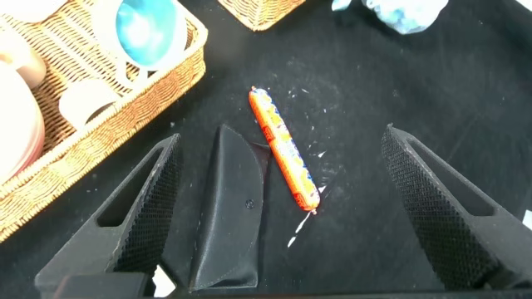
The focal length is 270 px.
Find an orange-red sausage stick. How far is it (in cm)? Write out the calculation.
Location: (279, 139)
Endpoints: (274, 154), (294, 145)
Span in pixels = sqrt((294 - 274)^2 + (154 - 145)^2) = 22 px
True span ≈ 2.7 cm
Distance = focal length * true span / span in pixels = 270 * 2.7 / 22 = 33.1 cm
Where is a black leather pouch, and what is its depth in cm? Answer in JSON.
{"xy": [224, 269], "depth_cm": 25.7}
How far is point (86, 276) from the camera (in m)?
0.060
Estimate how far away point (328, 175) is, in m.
0.342
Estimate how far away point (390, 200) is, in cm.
34.3
